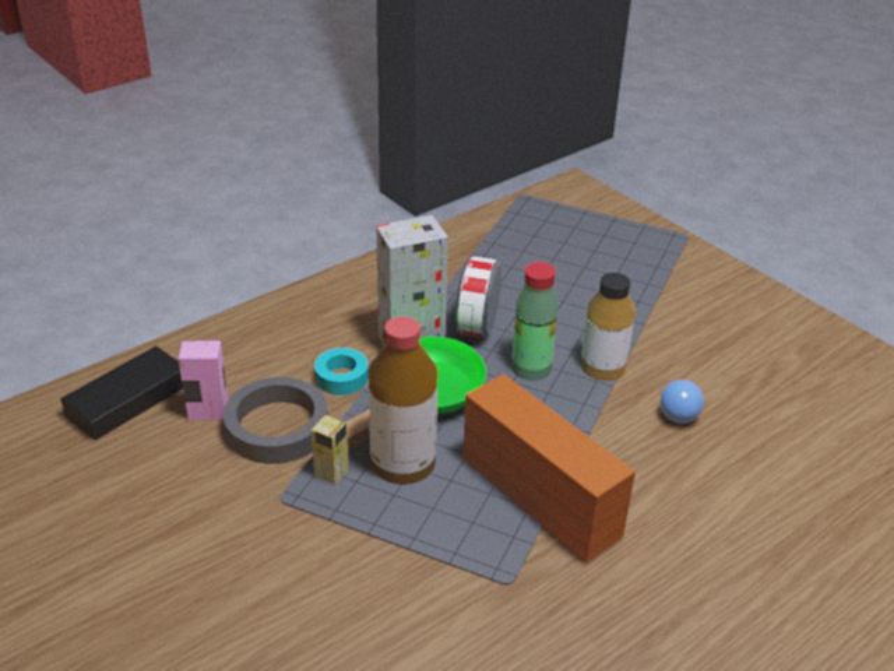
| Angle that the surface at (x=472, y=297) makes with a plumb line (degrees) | 35° |
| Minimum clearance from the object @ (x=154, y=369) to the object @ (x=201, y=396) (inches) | 1 in |
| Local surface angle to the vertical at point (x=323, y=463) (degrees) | 0° |
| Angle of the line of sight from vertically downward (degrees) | 52° |
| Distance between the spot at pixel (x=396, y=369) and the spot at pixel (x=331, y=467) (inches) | 5 in |
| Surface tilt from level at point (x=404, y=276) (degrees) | 90° |
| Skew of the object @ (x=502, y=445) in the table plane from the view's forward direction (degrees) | 41° |
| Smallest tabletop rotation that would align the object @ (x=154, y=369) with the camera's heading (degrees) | 40° |
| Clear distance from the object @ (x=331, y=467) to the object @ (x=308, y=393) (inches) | 1 in |
